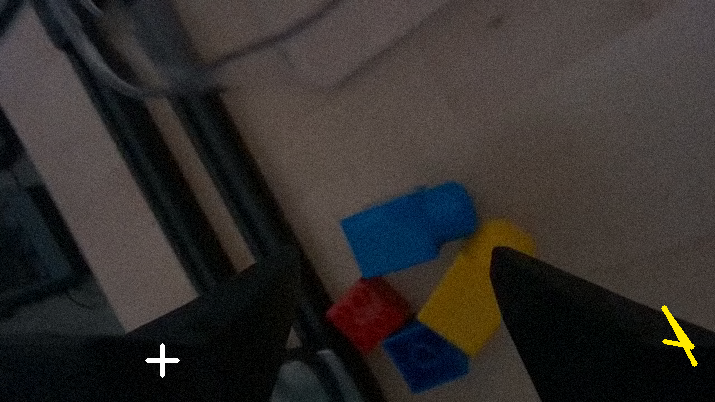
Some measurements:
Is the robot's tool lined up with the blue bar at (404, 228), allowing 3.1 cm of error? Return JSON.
{"answer": true}
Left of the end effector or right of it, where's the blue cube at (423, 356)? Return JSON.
{"answer": "right"}
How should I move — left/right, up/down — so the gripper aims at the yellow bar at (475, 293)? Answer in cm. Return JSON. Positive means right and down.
{"right_cm": 4.1, "down_cm": 3.7}
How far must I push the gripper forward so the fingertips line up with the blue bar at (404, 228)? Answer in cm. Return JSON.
{"answer_cm": 5.5}
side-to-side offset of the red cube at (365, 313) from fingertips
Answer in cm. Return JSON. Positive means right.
{"right_cm": -0.8}
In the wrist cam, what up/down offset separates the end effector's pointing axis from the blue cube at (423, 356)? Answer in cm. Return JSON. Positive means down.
{"down_cm": 7.7}
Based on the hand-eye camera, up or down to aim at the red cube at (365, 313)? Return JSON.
{"answer": "down"}
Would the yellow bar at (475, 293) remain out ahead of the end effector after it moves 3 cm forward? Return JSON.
{"answer": true}
